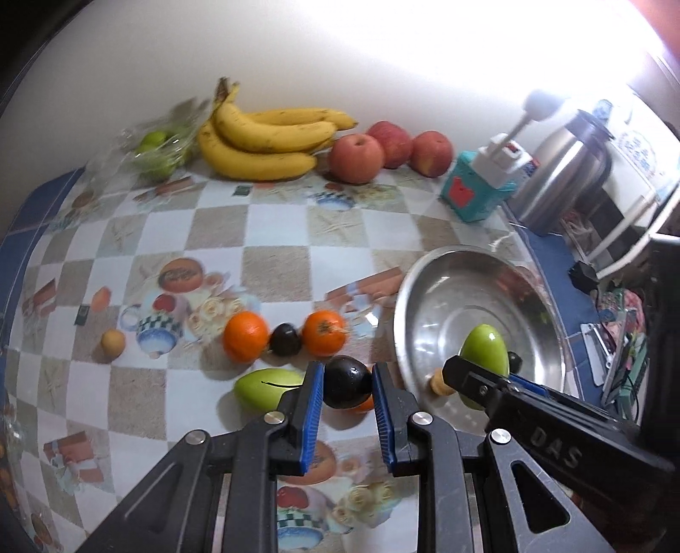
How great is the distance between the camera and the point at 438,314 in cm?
26.2

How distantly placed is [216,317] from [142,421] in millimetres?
121

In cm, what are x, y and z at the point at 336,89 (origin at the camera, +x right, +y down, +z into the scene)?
(-1.3, -33.9, 32.0)

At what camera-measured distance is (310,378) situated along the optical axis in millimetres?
102

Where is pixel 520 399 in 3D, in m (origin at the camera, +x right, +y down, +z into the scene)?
(0.062, 0.035, 0.072)

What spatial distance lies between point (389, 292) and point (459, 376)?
14.0 cm

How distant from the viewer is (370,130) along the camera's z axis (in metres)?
0.35

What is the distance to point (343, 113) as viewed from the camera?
1.019 feet

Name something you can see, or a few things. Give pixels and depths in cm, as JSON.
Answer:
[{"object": "desk", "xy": [272, 238], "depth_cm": 26.3}, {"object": "dark plum", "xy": [345, 381], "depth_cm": 11.9}]

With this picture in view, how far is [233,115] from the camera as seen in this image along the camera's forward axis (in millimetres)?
252

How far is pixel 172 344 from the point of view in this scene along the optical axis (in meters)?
0.19

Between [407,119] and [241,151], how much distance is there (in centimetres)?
29.5

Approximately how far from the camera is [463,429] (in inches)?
8.20

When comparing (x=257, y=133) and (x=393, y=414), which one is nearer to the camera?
(x=393, y=414)

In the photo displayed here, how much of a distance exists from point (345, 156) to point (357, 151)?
0.02m

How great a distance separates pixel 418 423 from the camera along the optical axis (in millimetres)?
74

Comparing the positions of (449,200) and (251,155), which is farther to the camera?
(449,200)

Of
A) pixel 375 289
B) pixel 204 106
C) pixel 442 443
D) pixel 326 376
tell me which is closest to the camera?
pixel 442 443
